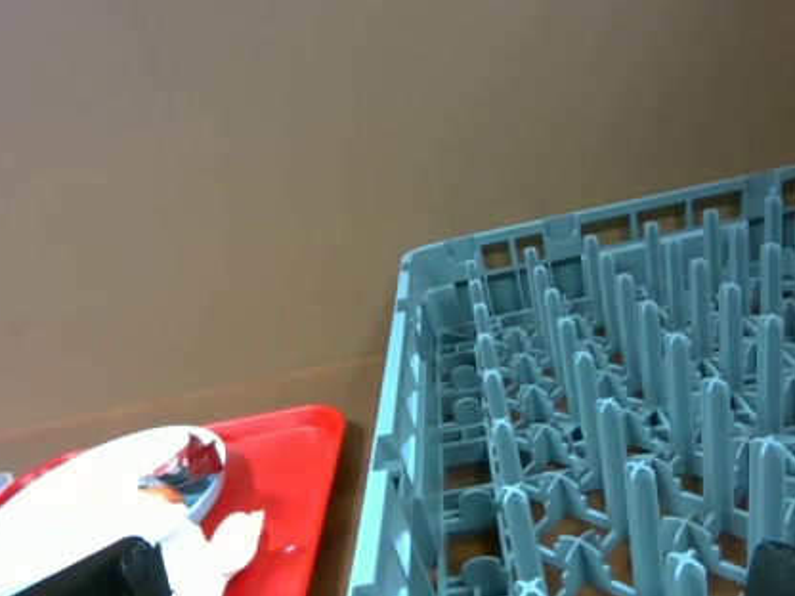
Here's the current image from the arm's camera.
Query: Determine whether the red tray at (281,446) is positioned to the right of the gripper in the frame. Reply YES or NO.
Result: NO.
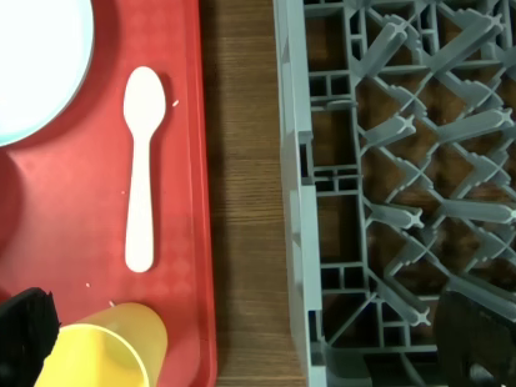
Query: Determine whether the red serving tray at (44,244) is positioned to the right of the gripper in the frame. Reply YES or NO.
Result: NO.
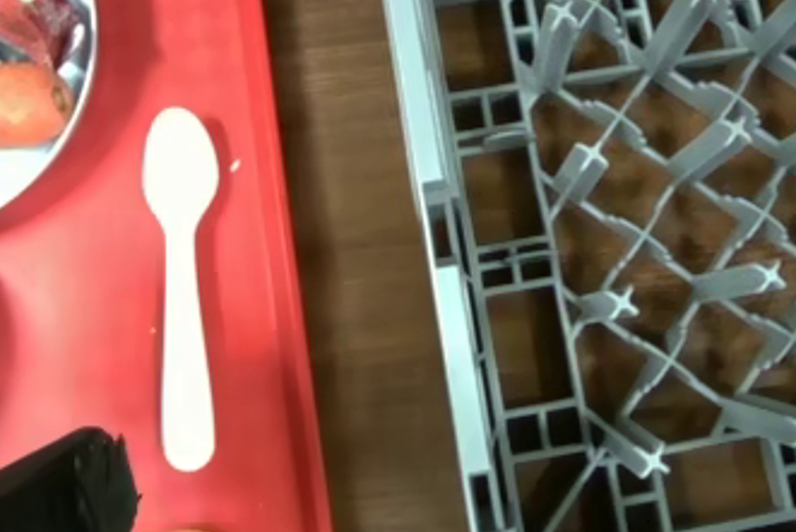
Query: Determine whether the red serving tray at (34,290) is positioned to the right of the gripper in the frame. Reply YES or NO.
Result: NO.
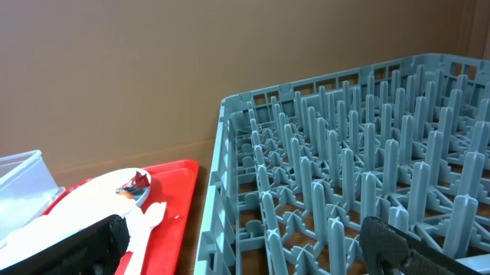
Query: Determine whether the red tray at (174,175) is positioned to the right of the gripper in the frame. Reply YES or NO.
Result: NO.
